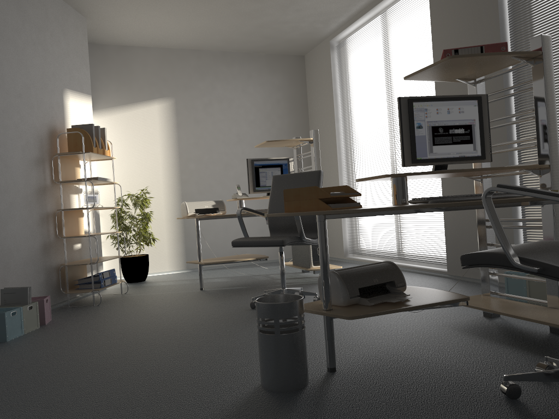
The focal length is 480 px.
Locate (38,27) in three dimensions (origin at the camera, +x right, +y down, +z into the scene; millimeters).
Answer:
(-2193, -1656, 4404)

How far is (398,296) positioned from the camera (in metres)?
2.32

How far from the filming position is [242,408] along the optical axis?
1850mm

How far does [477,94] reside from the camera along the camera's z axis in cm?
294

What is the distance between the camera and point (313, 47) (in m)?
6.81

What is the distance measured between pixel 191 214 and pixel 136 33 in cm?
254

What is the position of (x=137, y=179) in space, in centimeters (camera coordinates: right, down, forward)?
(-184, -38, 626)

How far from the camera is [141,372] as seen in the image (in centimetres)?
237

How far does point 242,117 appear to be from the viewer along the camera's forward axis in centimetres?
679

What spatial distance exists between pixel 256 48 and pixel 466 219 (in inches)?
153

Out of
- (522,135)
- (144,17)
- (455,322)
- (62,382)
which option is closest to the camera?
(62,382)

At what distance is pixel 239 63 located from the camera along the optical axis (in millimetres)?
6796

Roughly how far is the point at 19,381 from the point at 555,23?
4024 mm

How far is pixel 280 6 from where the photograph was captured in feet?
17.6

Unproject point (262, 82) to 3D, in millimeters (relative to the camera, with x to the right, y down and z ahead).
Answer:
(-238, -1821, 6916)

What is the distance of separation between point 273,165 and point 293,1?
1.80m

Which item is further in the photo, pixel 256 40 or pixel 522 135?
pixel 256 40

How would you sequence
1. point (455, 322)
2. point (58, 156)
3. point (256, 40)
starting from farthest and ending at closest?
point (256, 40) → point (58, 156) → point (455, 322)

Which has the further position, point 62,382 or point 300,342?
point 62,382

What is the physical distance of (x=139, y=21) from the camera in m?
5.51

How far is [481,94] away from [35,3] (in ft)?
12.9

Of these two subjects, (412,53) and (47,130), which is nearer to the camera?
(47,130)

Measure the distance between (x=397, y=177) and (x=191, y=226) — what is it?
4.48m
